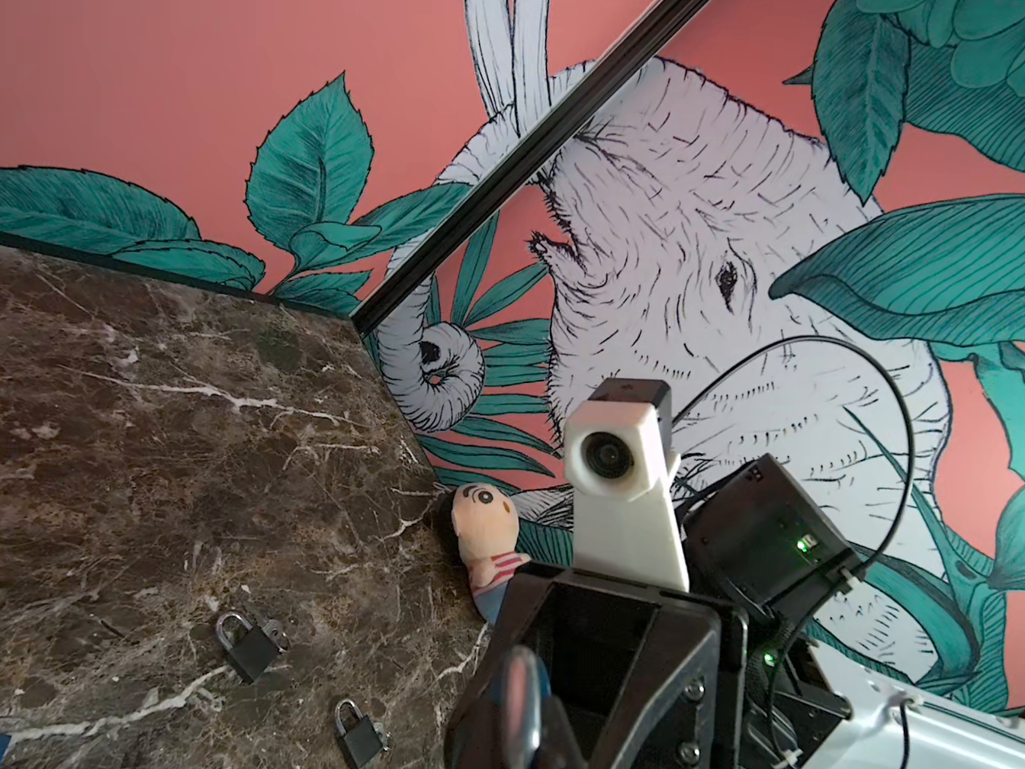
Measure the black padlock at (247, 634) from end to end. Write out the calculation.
Real size ≈ 5.2 cm
Opposite edges: (228, 611), (270, 663)
Size in pixels = √((270 - 228)² + (663 - 611)²) = 67 px
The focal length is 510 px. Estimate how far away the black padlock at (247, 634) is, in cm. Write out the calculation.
Depth = focal length × real size / size in pixels = 510 × 5.2 / 67 = 39.6 cm
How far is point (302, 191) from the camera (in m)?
0.609
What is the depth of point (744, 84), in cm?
66.0
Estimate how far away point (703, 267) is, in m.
0.688
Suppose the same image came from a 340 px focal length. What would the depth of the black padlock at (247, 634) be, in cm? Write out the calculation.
Depth = focal length × real size / size in pixels = 340 × 5.2 / 67 = 26.4 cm
